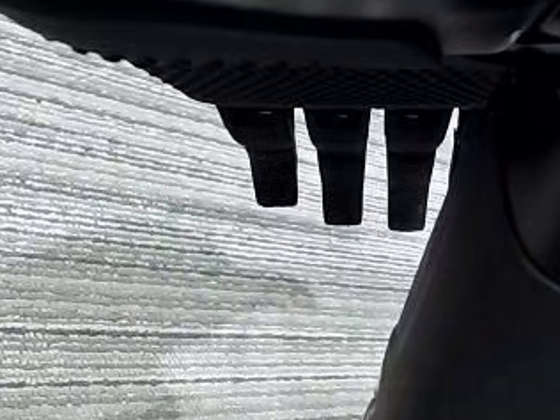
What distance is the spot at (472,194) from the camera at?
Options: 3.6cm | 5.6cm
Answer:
5.6cm
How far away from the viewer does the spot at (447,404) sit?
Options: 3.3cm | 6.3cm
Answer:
6.3cm
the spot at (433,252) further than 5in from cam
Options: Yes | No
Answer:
No
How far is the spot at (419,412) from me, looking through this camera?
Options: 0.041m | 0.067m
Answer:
0.067m
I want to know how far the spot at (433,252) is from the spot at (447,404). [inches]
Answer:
0.7in
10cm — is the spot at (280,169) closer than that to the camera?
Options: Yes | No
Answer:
No
